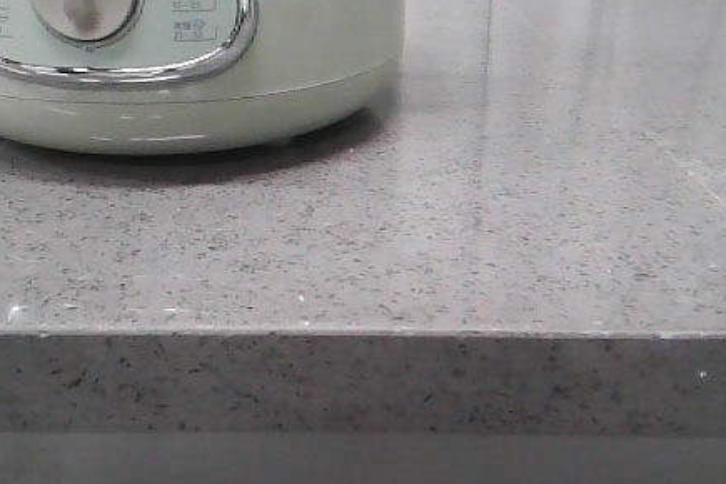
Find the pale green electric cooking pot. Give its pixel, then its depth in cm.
(75, 0), 29.6 cm
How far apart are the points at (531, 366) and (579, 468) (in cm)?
6.7
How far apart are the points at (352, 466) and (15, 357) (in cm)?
12.3
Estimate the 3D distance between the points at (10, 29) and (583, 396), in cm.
24.8
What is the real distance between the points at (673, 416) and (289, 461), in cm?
13.0
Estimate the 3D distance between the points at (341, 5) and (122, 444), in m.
0.20
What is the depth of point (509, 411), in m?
0.26
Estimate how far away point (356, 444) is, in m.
0.29
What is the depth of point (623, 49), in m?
0.86
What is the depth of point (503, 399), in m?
0.26
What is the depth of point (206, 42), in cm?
31.8
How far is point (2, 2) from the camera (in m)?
0.32
